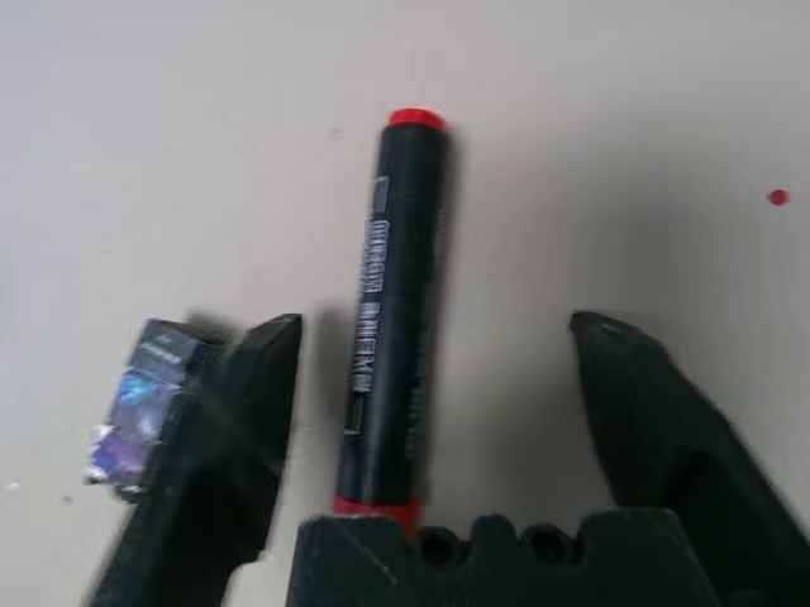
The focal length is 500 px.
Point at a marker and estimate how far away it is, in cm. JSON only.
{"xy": [392, 344], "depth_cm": 11.2}
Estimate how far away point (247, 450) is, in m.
0.09
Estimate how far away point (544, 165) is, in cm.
12.7
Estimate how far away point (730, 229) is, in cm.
11.6
